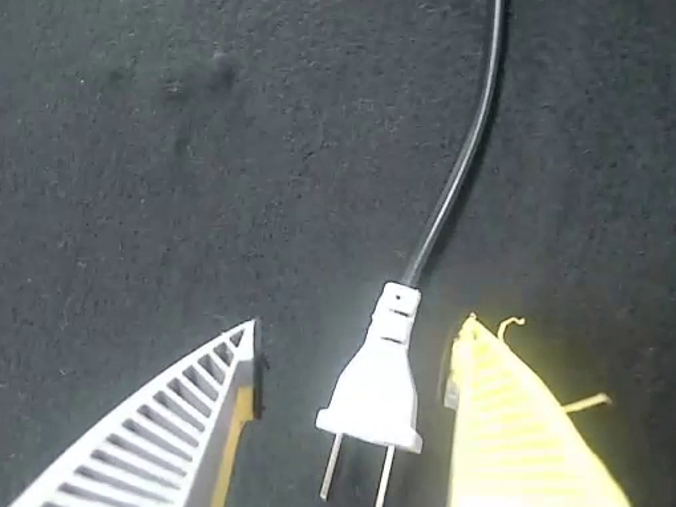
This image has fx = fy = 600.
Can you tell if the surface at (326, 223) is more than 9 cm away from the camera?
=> Yes
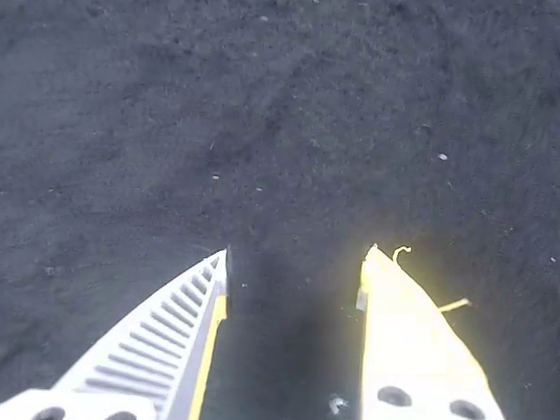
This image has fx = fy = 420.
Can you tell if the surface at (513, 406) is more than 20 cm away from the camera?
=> No
